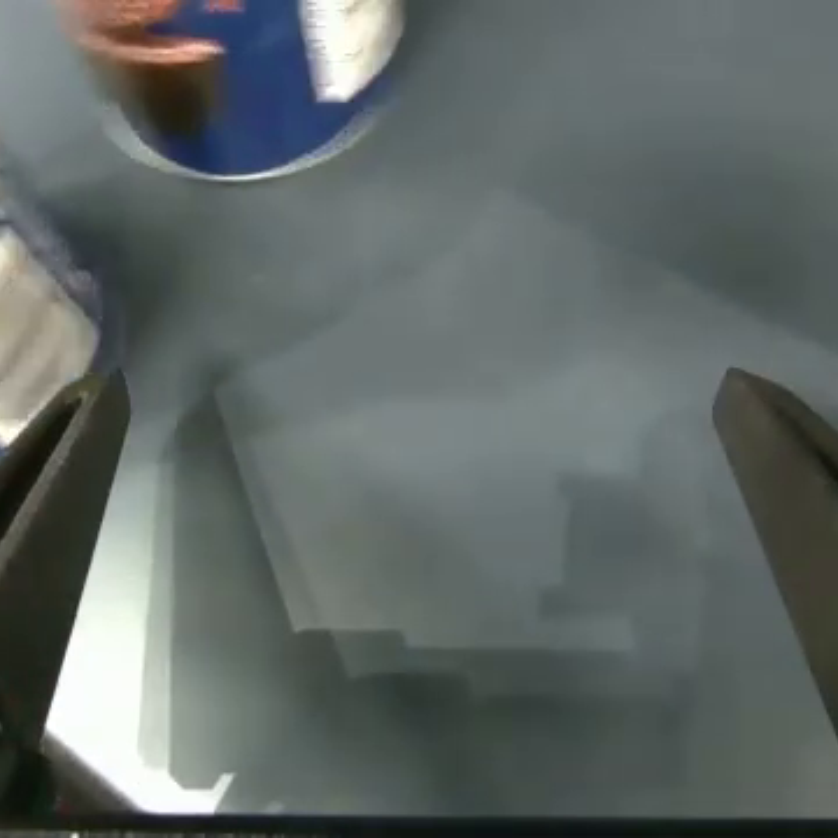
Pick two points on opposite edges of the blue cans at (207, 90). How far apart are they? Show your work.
True size ~ 5.6 cm
Opposite edges: (103, 90), (380, 90)
Size in the image = 380 - 103 = 277 px
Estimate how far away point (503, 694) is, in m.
0.123
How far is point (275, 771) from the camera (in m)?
0.122
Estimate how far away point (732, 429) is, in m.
0.116
